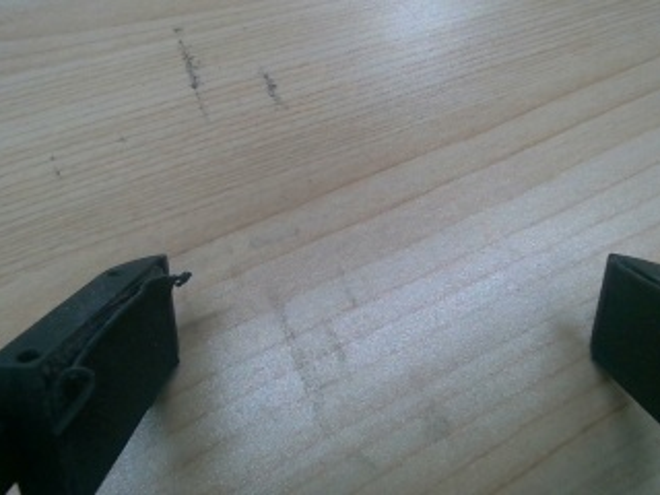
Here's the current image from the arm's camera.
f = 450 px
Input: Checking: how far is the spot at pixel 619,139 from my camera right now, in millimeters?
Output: 125
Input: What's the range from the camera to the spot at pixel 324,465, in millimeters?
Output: 89
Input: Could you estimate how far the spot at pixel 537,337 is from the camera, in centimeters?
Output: 10.0
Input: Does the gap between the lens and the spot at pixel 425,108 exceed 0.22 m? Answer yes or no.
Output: No.
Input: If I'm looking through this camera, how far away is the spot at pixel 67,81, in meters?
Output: 0.138
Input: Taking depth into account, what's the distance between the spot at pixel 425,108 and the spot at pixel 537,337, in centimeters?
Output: 7.1
